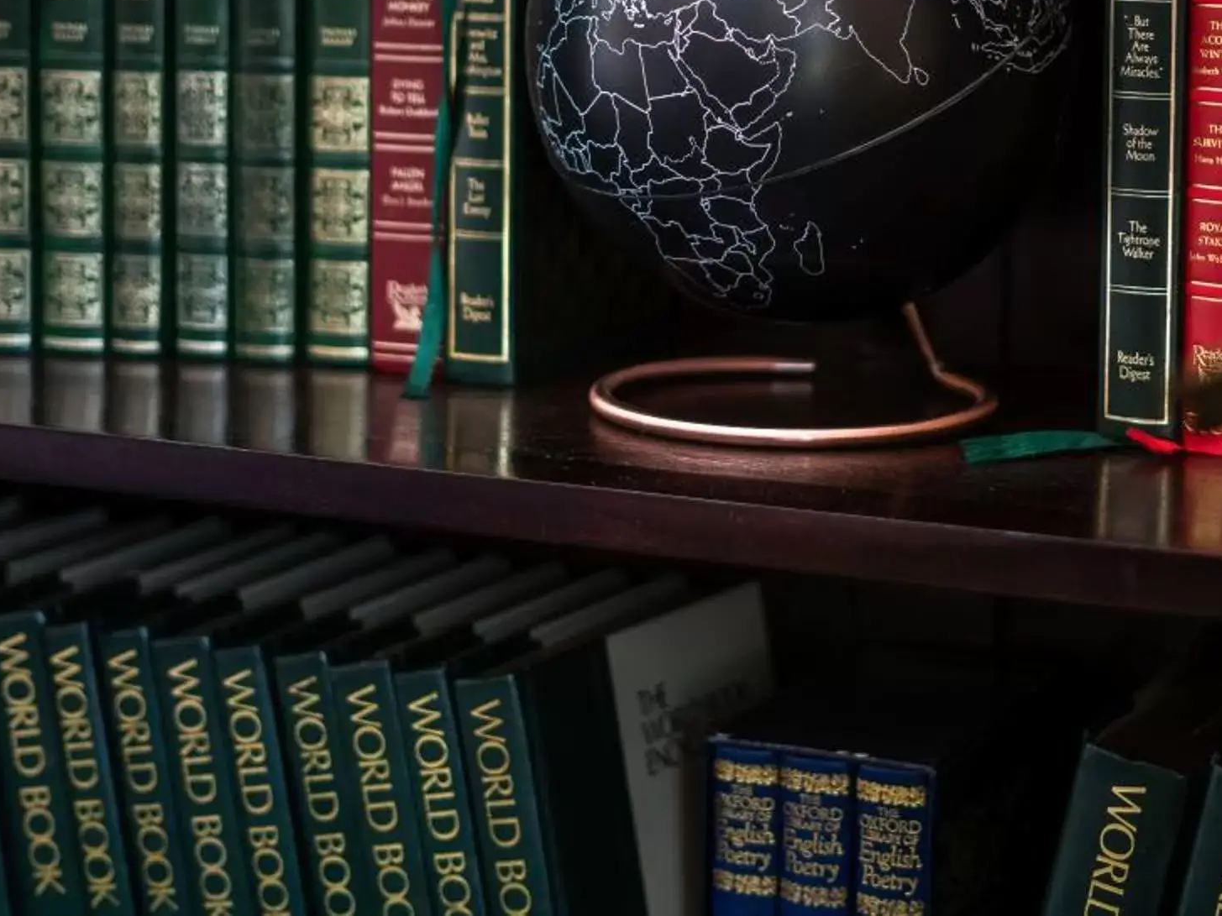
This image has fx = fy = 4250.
1. Find the distance between the black globe at <798, 44> and the camera.
141 cm
2. What depth would a depth sensor at the camera report for point <228, 91>?
159 cm
3. Give the depth of the copper globe stand at <793, 436> relative to the camera.
147 cm
4. Estimate depth: point <668, 180>.
144 cm
